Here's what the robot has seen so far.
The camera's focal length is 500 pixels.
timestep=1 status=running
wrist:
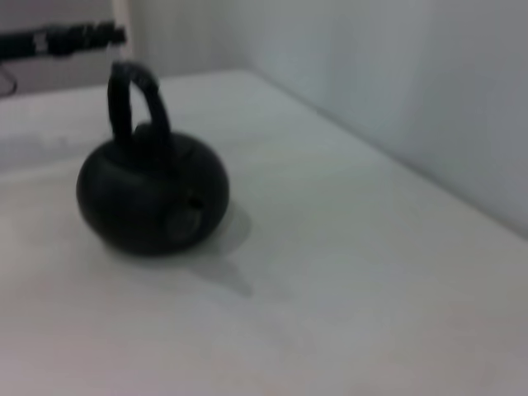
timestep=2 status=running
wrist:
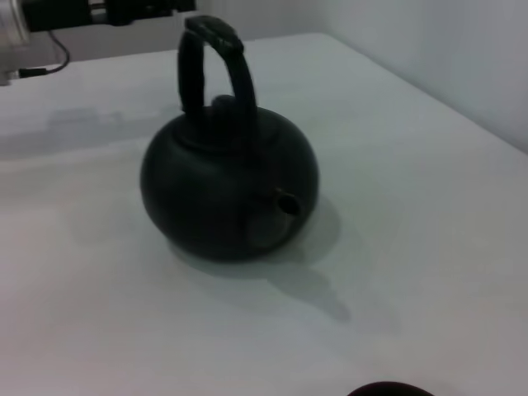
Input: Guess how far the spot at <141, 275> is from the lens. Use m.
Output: 0.356
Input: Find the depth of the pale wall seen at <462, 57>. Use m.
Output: 0.544
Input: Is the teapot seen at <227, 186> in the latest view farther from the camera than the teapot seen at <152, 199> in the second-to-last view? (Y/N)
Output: N
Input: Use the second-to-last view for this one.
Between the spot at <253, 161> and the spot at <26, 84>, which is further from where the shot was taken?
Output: spot at <26, 84>
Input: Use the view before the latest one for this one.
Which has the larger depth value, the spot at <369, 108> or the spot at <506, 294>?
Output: spot at <369, 108>
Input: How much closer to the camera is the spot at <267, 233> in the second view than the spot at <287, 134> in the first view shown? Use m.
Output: 0.346
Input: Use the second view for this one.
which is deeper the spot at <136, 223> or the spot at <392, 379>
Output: spot at <136, 223>
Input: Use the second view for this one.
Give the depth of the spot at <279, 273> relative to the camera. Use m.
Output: 0.355
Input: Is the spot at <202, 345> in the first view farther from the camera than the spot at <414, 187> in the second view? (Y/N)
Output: N
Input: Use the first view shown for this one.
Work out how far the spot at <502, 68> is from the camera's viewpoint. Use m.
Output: 0.458
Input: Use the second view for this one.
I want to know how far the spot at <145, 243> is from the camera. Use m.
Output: 0.384
